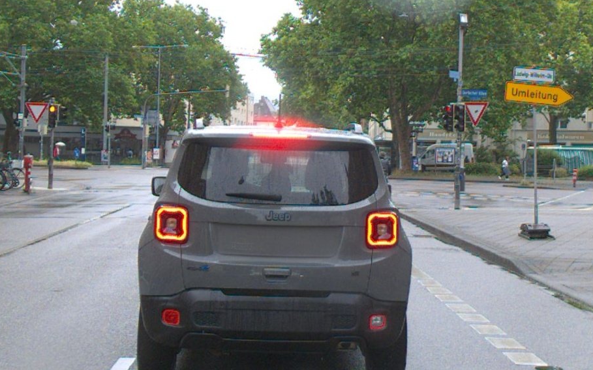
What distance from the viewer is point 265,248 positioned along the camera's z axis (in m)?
6.44

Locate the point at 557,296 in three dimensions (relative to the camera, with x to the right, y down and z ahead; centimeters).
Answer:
(296, 121, 1193)

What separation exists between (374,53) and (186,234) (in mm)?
68968

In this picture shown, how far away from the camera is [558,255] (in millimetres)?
15522

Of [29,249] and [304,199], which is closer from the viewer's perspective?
[304,199]

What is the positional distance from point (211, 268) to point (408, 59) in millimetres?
67816

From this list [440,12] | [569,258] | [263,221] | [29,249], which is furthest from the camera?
[440,12]

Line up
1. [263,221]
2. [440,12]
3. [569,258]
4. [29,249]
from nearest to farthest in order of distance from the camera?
[263,221] → [569,258] → [29,249] → [440,12]

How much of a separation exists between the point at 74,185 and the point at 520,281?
3299 centimetres

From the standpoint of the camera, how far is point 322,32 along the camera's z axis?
7615 centimetres

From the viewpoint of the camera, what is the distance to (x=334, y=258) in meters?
6.38

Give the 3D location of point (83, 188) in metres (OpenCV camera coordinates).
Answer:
(-8.74, 0.13, 43.43)

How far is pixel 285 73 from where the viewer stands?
7837 centimetres

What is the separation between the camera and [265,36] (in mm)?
78364

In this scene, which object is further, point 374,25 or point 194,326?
point 374,25

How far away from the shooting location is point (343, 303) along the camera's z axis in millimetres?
6394

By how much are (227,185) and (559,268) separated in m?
8.95

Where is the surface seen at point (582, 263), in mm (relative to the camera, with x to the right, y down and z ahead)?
(4020, 1050, 14770)

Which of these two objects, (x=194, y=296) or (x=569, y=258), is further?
(x=569, y=258)

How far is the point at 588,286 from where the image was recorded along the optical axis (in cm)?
1276

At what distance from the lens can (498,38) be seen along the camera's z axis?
236ft

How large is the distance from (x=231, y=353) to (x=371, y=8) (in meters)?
67.4

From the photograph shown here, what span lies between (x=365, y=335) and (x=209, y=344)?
949mm
